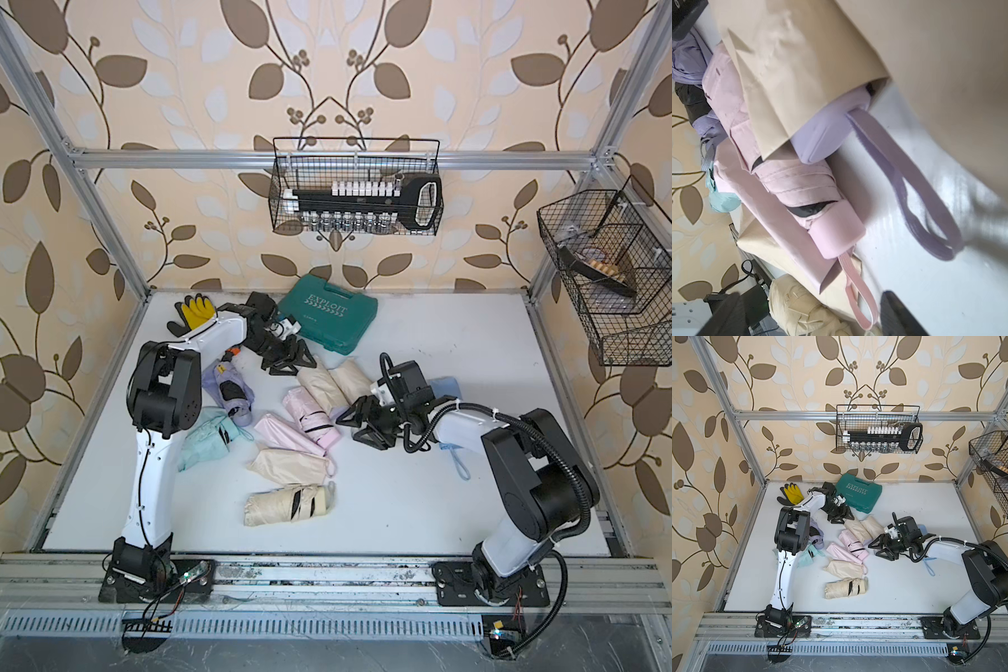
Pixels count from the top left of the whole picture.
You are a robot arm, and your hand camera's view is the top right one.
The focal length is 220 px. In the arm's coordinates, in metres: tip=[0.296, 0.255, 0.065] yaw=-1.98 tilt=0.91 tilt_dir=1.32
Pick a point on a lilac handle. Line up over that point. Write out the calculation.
Lilac handle: at (820, 140)
Spot straight below the gripper: (894, 236)
Gap right in the picture ≈ -0.025 m
Gap up in the picture ≈ 0.057 m
Picture right, in the arm's axes = (cos(yaw), sin(yaw)) = (cos(-1.98), sin(-1.98)) = (-0.398, -0.917)
Picture up, in the arm's axes = (-sin(yaw), cos(yaw)) = (0.917, -0.398)
Move = gap right * picture right + gap up * picture up = -0.025 * (-0.398, -0.917) + 0.057 * (0.917, -0.398) = (0.062, 0.000) m
Goal = tip + move = (0.296, 0.255) + (0.062, 0.000) = (0.358, 0.255) m
Distance to move = sqrt(0.062^2 + 0.000^2) = 0.062 m
Lined up before the move (within 0.02 m)? 0.062 >= 0.02, so no
